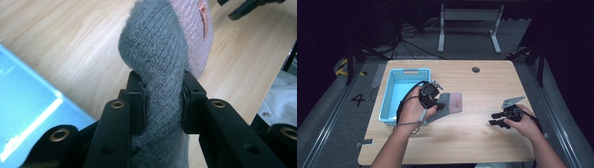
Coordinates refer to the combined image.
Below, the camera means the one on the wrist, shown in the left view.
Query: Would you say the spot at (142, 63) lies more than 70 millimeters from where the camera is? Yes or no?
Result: yes
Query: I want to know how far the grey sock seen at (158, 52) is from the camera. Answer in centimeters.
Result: 8.5 centimeters.
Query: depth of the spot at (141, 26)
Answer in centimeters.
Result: 8.4 centimeters, roughly.
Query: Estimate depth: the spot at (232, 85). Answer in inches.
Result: Its depth is about 11.4 inches.
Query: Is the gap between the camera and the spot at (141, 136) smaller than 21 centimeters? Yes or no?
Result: yes
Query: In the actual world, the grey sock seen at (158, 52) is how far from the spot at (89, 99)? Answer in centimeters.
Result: About 19.6 centimeters, straight-line.
